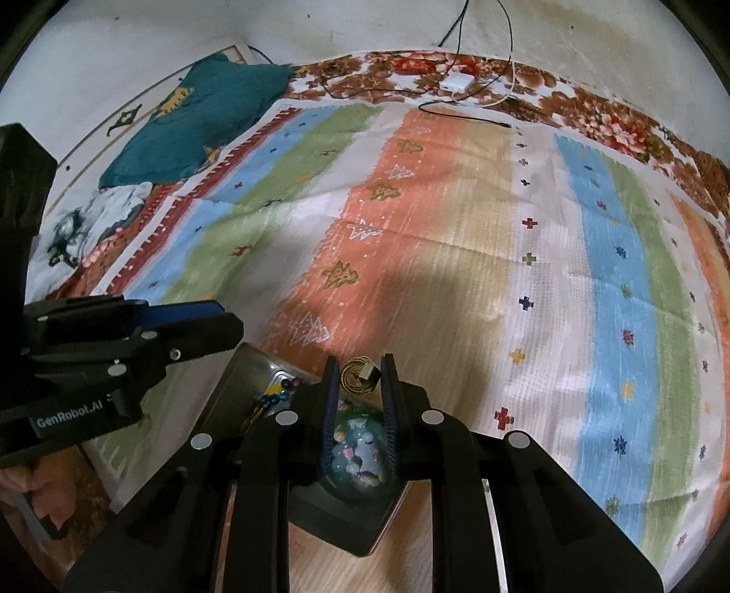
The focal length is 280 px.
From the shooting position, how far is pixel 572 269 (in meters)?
0.247

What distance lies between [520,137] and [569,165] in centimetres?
11.3

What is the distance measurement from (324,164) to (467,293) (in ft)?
1.012

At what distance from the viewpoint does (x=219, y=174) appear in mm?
474

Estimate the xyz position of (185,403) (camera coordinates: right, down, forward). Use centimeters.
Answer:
(-17.7, 10.4, 22.3)

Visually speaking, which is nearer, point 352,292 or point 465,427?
point 465,427

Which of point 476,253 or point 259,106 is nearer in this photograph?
point 476,253

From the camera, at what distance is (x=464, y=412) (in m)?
0.200

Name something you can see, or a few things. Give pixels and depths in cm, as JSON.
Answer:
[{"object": "teal pillow", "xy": [191, 122], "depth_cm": 49.2}, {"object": "square stone", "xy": [362, 375], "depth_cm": 12.1}]

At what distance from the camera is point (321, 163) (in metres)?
0.417

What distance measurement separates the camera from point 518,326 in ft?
0.757

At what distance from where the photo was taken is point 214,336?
4.42 inches

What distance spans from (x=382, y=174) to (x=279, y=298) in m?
0.236

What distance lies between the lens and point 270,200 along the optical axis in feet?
1.256

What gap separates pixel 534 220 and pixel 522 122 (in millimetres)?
352

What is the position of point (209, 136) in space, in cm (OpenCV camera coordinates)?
(-35.7, -37.7, 49.7)

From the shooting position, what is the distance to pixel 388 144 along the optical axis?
0.421 meters

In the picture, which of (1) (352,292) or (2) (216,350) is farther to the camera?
(1) (352,292)
